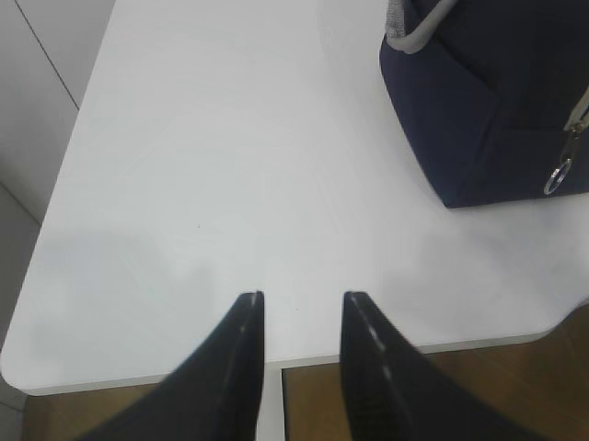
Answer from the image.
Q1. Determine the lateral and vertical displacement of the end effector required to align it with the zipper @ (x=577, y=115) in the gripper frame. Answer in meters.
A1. right 0.183 m, then up 0.021 m

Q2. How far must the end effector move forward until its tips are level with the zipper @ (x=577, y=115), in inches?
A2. 8.0 in

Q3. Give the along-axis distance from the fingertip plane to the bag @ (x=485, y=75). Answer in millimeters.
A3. 216 mm

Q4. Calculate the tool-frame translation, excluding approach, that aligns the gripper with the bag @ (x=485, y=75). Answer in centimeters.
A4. right 12.4 cm, then up 4.5 cm

